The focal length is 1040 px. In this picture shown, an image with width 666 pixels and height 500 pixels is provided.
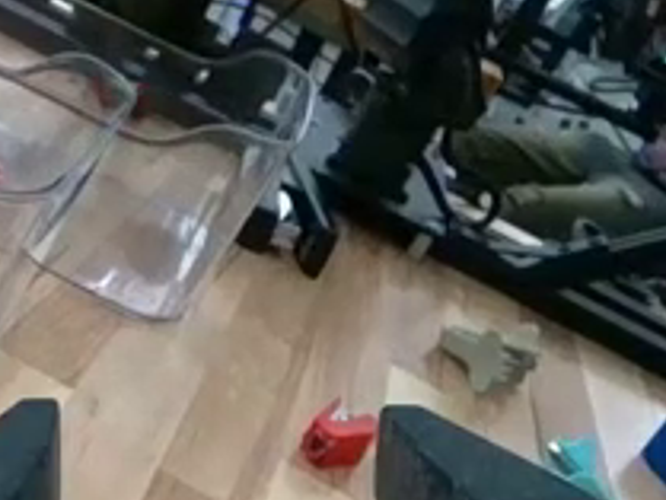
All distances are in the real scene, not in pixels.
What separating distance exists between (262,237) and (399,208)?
16.1 cm

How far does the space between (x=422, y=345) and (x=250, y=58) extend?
198mm

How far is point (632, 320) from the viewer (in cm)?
81.4

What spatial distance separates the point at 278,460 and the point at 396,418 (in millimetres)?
343

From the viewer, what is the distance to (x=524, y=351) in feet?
2.08

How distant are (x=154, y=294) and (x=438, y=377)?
176 mm

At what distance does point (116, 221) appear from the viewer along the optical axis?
1.862ft

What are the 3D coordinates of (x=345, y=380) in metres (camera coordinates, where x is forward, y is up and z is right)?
(0.537, -0.067, 0.004)

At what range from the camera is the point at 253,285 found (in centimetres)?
58.4

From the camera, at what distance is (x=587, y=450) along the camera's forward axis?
1.815 feet

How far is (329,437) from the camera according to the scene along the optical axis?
0.45 m

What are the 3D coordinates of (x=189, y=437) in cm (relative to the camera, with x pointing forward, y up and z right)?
(42.2, -7.8, -6.0)

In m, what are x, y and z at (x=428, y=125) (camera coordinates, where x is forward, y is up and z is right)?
(0.749, 0.086, 0.062)

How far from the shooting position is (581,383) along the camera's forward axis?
703mm

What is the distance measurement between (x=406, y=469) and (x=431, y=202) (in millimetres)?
696

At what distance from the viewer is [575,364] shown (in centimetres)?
72.7

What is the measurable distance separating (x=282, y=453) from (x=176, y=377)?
58 mm

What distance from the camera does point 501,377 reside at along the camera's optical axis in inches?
24.22
